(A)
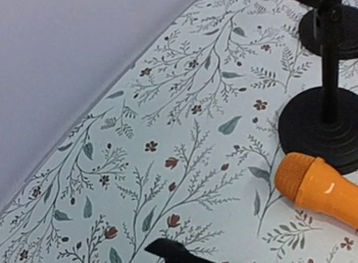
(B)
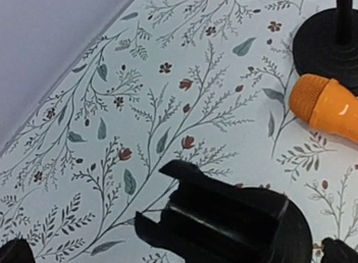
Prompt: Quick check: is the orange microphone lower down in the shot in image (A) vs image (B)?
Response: Yes.

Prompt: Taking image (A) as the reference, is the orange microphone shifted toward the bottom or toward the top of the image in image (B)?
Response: Toward the top.

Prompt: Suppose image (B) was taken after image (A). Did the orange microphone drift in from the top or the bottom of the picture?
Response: The bottom.

